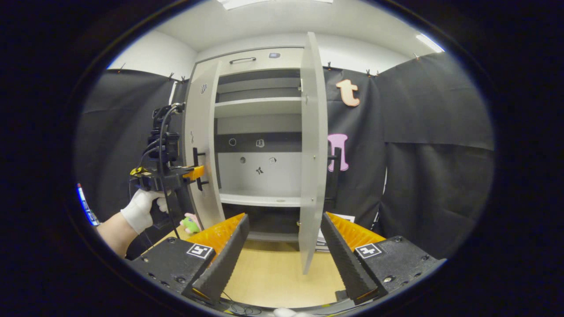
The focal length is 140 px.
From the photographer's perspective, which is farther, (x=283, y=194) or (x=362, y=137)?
(x=362, y=137)

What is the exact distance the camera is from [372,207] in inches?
41.07

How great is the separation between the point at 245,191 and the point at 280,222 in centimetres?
29.4

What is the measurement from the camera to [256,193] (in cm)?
75.2

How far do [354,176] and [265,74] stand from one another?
3.245ft

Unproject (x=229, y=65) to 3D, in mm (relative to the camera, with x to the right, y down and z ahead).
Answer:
(-226, -463, 436)

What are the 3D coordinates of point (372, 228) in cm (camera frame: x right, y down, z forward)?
(93.4, 78.7, 110.5)

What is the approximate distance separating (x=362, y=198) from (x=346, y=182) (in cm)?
25.9

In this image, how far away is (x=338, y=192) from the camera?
3.398ft

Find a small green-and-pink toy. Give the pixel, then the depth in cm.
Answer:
(190, 223), 65.8 cm

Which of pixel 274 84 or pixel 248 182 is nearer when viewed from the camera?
pixel 274 84

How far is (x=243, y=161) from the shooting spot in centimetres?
82.1

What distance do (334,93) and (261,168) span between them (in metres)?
0.834

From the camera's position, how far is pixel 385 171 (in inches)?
38.13

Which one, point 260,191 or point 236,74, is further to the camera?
point 260,191

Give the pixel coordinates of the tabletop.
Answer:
(268,272)

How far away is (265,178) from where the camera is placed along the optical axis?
32.63 inches

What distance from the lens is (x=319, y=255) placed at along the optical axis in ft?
1.948

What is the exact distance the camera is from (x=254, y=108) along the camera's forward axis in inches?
21.61
